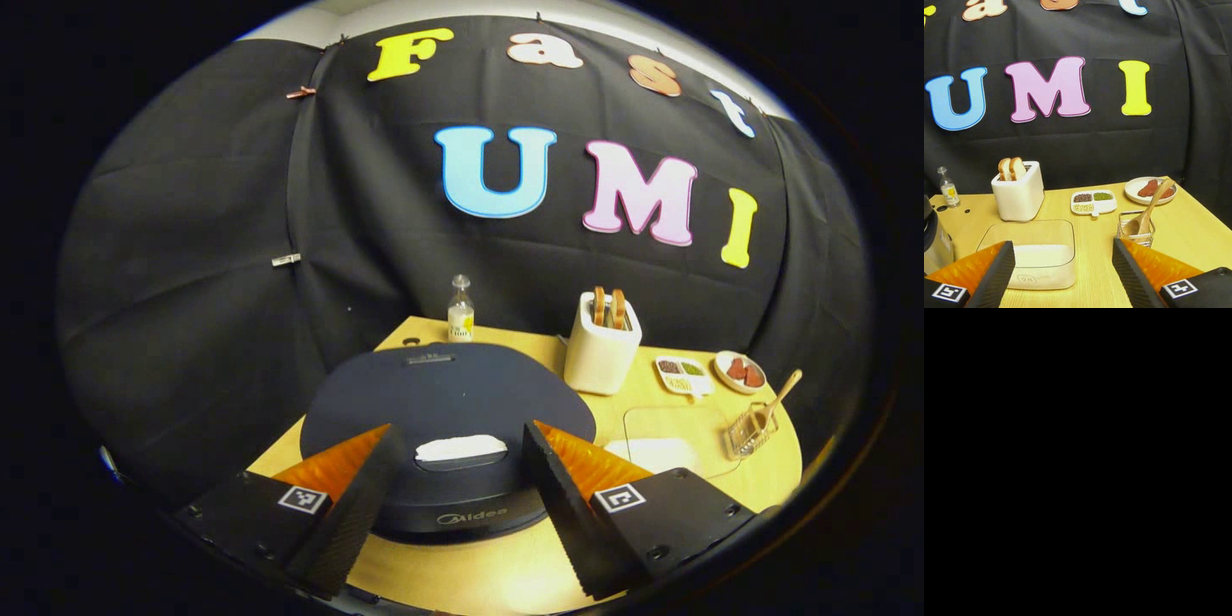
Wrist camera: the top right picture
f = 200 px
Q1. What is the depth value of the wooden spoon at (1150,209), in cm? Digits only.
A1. 42.5

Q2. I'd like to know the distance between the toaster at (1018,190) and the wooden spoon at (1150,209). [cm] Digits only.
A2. 38.0

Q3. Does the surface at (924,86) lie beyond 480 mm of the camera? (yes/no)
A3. yes

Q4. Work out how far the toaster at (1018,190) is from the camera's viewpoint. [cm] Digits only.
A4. 57.4

